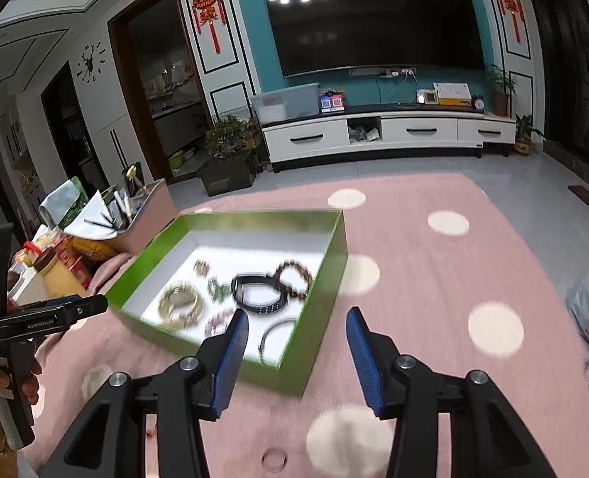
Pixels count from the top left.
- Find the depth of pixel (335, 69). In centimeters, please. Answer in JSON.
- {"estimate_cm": 161.9}
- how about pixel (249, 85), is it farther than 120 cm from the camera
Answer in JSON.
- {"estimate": true}
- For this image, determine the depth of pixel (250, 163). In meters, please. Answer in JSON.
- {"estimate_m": 1.845}
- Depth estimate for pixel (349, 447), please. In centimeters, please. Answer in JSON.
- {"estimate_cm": 15.2}
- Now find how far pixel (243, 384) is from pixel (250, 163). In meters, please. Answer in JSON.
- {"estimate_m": 1.794}
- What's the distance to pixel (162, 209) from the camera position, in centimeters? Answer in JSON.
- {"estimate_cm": 55.2}
